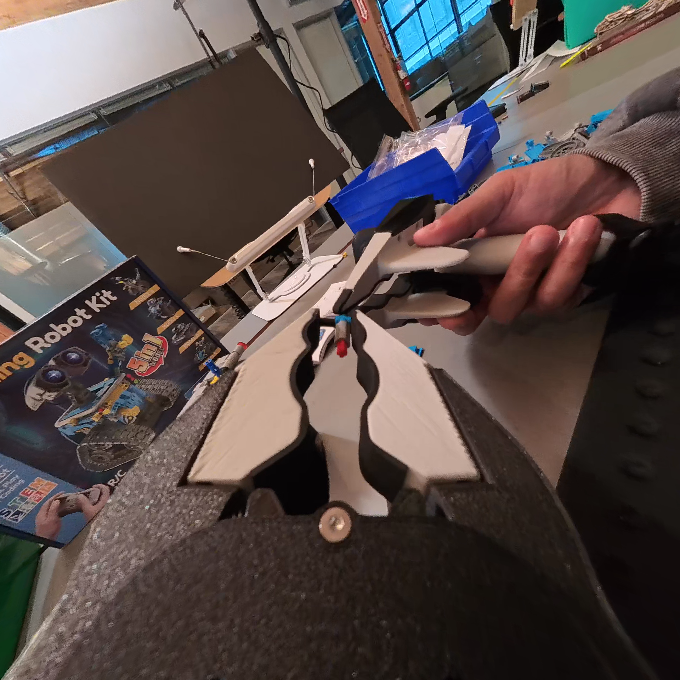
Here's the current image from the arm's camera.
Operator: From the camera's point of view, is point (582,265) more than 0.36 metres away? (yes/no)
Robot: No
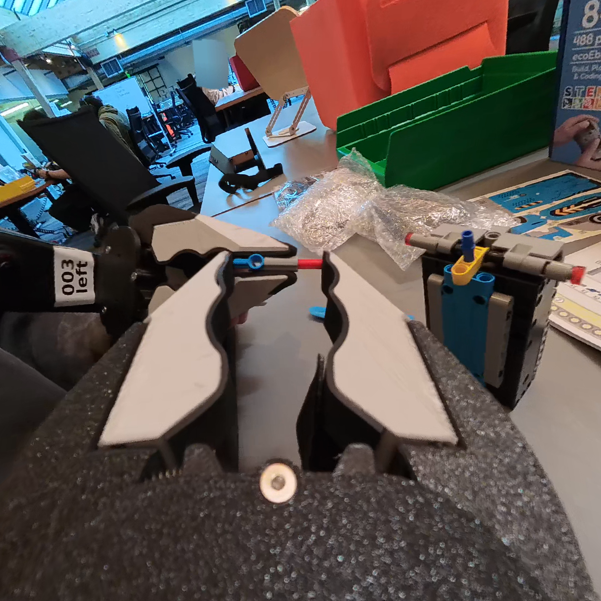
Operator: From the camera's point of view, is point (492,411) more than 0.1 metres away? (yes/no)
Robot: No
